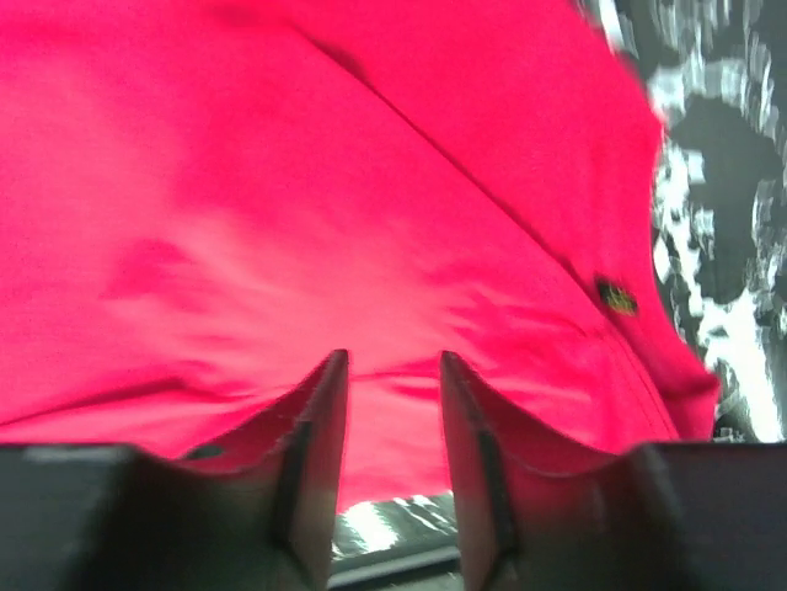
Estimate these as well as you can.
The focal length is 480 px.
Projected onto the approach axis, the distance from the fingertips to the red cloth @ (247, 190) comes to 9.3 centimetres.
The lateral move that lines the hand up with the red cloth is 6.4 centimetres left.
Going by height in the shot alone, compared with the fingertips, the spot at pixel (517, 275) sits higher.
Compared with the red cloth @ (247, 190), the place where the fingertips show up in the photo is lower.
